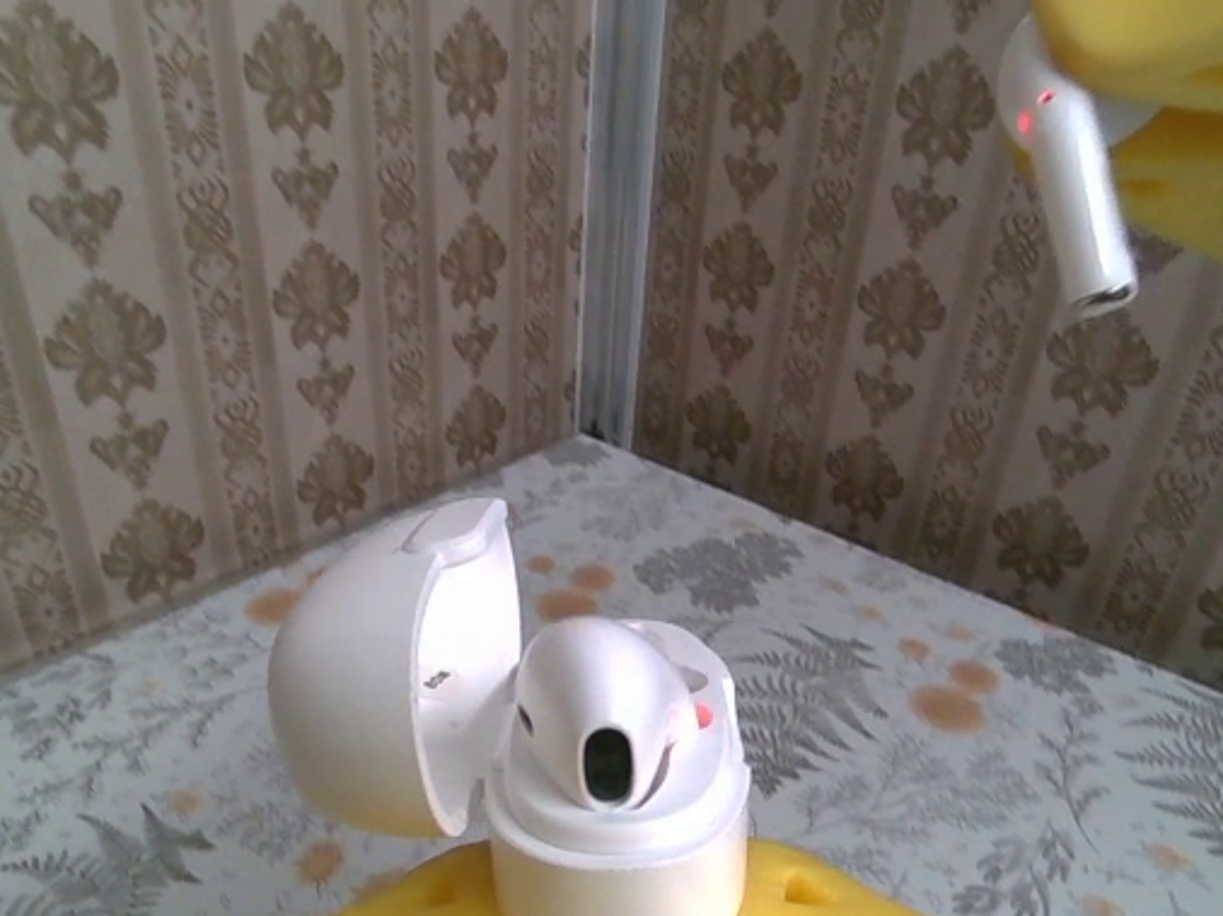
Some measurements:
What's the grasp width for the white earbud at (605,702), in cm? About 1.4 centimetres across.
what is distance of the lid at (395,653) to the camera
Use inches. Maybe 2.5 inches.
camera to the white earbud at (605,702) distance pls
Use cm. It's about 6.7 centimetres away.
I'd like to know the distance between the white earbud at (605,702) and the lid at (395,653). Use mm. Best guess: 15 millimetres.
